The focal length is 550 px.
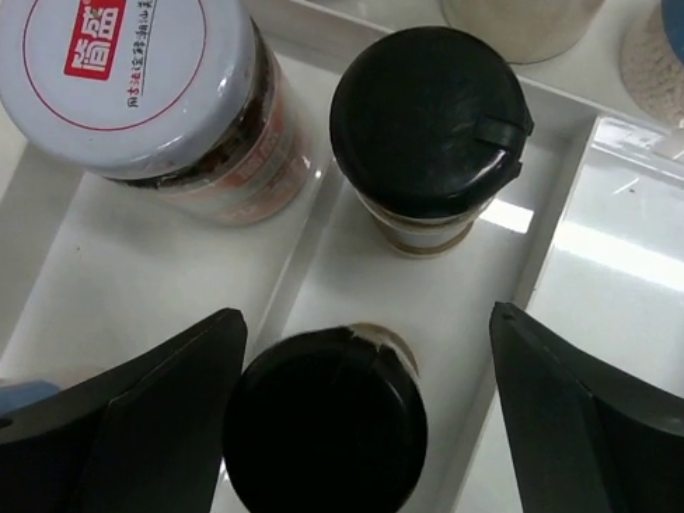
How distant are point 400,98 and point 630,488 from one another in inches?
3.09

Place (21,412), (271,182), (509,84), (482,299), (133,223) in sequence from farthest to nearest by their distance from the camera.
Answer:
(133,223) → (482,299) → (271,182) → (509,84) → (21,412)

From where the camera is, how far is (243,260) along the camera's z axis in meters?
0.222

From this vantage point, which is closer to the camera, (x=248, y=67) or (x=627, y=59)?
(x=248, y=67)

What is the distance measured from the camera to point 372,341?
0.374 feet

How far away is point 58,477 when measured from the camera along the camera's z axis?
69mm

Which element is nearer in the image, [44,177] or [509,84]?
[509,84]

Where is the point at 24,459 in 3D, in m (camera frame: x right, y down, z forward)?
(-0.035, 0.022, 0.064)

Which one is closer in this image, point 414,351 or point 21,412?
point 21,412

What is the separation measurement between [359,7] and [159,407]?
0.188 metres

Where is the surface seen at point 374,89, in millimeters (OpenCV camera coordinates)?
(7, -34, 111)

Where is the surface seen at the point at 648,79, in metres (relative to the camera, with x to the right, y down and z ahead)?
(0.114, -0.066, 0.194)

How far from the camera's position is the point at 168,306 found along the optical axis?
0.735 feet

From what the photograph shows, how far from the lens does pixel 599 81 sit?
21.3 cm

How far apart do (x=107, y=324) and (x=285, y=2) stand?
0.142m

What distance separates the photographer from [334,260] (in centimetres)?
21.7

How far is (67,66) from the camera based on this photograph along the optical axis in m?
0.132

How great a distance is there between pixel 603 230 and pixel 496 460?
9.6 centimetres

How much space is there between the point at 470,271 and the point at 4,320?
0.183 m

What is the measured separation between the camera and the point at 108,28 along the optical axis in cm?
13.1

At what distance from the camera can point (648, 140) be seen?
18.6 centimetres

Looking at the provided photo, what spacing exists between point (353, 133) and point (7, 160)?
196 mm

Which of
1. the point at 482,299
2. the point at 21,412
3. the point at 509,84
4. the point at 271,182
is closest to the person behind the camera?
the point at 21,412
